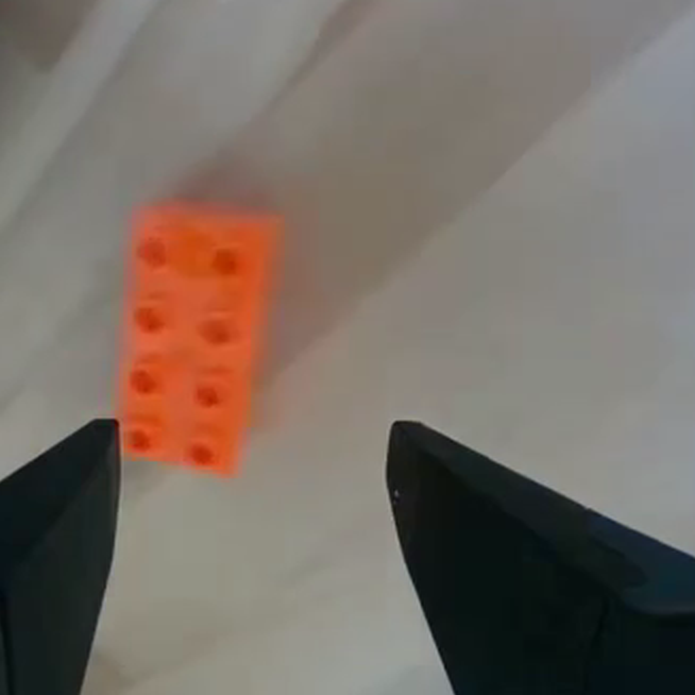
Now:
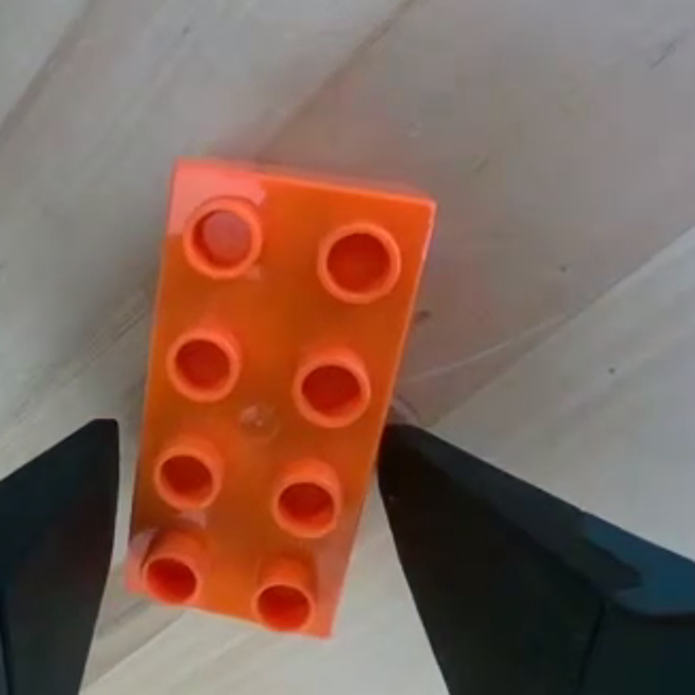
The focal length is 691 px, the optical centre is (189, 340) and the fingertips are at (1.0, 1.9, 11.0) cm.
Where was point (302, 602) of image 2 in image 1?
[213, 453]
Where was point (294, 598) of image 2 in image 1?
[207, 450]
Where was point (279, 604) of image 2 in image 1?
[199, 453]
